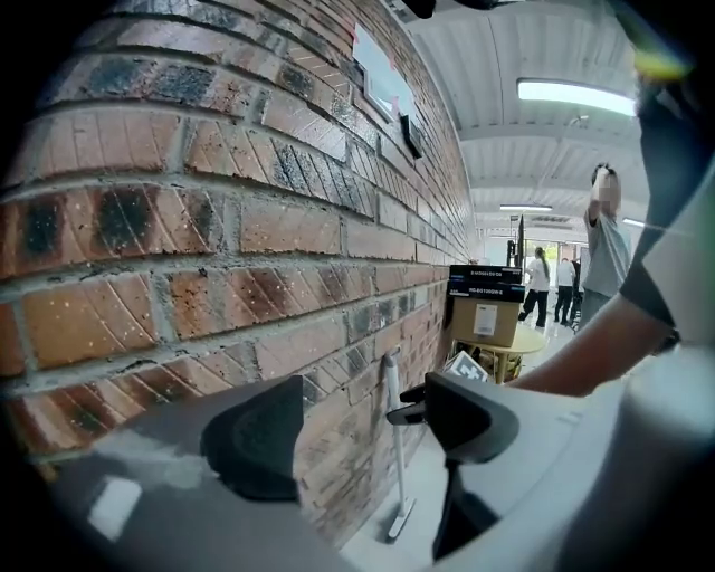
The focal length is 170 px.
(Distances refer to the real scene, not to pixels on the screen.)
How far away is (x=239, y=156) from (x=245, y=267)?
91mm

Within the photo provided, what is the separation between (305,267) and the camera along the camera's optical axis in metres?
0.162

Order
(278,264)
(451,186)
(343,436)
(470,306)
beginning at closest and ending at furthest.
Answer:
(278,264) → (343,436) → (470,306) → (451,186)

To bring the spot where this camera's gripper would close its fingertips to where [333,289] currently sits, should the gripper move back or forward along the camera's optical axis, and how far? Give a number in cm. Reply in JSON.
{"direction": "forward", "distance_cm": 8.6}

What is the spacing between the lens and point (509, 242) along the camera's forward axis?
1.710 metres

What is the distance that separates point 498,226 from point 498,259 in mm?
887

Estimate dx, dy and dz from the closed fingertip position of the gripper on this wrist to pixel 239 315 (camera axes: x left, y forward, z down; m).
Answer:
(0.105, 0.006, -0.033)

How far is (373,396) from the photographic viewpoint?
301 mm

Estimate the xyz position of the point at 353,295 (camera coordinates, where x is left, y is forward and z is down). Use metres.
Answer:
(0.012, 0.226, 0.008)

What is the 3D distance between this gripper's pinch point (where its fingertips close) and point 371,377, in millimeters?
206

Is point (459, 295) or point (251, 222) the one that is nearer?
point (251, 222)

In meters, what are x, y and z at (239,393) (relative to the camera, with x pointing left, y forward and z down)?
(0.048, 0.051, 0.041)

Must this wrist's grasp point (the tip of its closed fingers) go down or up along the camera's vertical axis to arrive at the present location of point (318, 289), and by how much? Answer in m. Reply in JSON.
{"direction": "up", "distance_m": 0.053}

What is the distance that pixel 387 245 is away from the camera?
28.5cm

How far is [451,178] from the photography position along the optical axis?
0.828 m

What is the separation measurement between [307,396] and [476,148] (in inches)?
126.49

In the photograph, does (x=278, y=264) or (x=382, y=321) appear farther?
(x=382, y=321)

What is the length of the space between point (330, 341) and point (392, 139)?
38.6 cm

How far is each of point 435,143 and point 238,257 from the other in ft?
2.694

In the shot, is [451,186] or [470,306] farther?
[451,186]

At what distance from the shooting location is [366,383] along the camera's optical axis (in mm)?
276

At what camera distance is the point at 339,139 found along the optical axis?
6.73 inches

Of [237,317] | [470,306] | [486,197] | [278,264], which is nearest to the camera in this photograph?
[237,317]

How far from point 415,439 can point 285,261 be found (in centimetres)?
109.1

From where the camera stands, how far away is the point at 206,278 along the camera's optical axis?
0.309ft

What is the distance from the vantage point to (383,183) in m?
0.259

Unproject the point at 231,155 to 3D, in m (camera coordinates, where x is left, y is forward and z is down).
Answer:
(0.101, 0.090, -0.104)
